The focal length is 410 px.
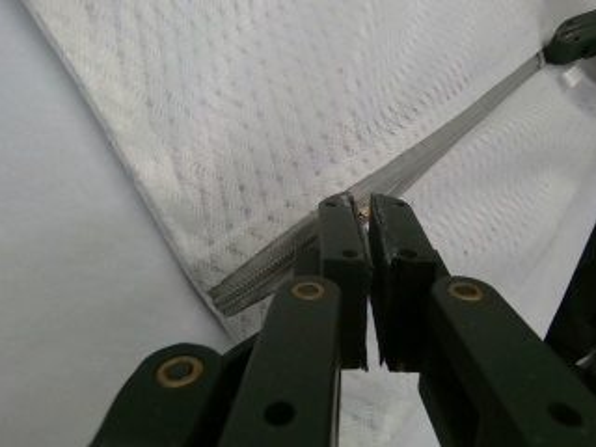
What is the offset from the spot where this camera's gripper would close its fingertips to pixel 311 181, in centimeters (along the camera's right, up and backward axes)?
(-1.1, 1.6, -2.7)

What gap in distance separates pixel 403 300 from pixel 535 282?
0.575 ft

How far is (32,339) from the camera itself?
100 mm

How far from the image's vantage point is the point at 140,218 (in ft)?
0.376

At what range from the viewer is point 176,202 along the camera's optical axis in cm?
11.8

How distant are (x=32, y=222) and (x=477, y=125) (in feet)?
0.634

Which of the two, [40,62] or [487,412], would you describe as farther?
[40,62]

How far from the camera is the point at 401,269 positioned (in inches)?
3.00

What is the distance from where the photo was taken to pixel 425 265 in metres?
0.076

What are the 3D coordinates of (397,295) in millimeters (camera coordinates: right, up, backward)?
(19, -14, -77)

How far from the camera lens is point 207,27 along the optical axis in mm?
132

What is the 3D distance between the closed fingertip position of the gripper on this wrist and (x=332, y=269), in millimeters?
34

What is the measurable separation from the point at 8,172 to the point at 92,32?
0.147 ft

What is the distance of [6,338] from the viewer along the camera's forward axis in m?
0.097

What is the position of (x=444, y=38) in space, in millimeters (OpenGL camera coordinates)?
(73, 93, -198)

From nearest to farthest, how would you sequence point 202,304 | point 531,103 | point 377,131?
point 202,304, point 377,131, point 531,103

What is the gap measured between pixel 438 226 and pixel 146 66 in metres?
0.126

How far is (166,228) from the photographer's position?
117 mm

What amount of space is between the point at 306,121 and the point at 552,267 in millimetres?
175

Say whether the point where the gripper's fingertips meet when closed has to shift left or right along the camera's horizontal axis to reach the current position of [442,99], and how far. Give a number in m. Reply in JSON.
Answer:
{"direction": "right", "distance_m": 0.053}

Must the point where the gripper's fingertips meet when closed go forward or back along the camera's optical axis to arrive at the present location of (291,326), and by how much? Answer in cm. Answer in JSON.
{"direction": "back", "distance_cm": 4.8}

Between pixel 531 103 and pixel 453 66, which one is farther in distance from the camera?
pixel 531 103

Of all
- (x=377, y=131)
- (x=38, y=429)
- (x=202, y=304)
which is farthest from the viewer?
(x=377, y=131)

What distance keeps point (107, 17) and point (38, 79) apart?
0.027 metres

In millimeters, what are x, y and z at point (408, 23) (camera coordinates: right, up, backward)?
(52, 94, -186)

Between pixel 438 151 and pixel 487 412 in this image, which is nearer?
pixel 487 412

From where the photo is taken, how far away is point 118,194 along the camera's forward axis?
11.2 centimetres
